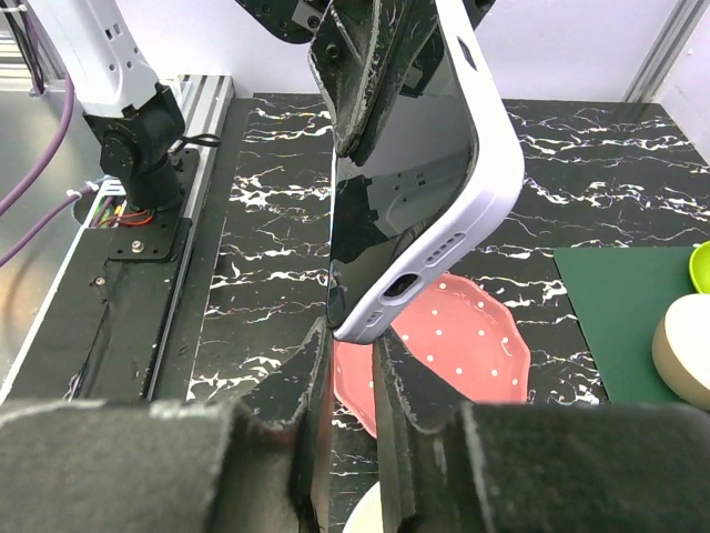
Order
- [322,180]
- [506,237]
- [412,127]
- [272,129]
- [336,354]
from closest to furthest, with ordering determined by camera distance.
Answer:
1. [412,127]
2. [336,354]
3. [506,237]
4. [322,180]
5. [272,129]

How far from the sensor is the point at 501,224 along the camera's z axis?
55.4cm

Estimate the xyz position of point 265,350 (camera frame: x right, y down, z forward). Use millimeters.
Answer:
(-94, 79, 435)

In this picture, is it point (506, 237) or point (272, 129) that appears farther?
point (272, 129)

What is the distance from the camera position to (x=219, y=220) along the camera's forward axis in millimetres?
543

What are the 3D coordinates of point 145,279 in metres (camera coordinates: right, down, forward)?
(-0.235, 0.009, 0.476)

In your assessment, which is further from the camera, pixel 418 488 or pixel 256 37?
pixel 256 37

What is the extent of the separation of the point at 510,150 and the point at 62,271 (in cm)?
53.3

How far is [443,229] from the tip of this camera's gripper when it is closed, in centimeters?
7.0

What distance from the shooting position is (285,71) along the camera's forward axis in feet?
2.419

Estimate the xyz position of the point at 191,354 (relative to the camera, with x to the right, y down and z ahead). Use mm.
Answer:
(-167, 83, 431)

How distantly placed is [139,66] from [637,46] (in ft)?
2.489

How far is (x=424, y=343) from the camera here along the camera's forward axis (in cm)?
43.6

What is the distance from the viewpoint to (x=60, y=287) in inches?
18.24

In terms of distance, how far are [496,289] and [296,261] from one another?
9.07 inches

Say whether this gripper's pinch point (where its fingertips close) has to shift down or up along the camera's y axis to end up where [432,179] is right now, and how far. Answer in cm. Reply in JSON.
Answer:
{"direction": "up", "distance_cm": 4.1}

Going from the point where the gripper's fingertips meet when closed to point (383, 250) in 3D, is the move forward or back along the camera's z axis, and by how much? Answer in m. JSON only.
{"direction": "back", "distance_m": 0.041}

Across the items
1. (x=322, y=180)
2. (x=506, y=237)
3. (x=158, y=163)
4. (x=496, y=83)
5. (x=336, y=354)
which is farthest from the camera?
(x=496, y=83)

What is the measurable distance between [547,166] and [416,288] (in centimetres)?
61.1

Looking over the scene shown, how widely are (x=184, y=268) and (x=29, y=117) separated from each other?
40.8 centimetres

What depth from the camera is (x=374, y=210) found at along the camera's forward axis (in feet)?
0.419

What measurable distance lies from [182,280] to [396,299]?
43.1 cm

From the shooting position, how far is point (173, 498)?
30 millimetres

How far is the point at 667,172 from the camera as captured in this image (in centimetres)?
63.5

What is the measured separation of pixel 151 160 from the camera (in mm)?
457

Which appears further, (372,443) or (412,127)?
(372,443)

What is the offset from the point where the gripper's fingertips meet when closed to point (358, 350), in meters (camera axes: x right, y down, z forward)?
(0.001, 0.058, 0.278)
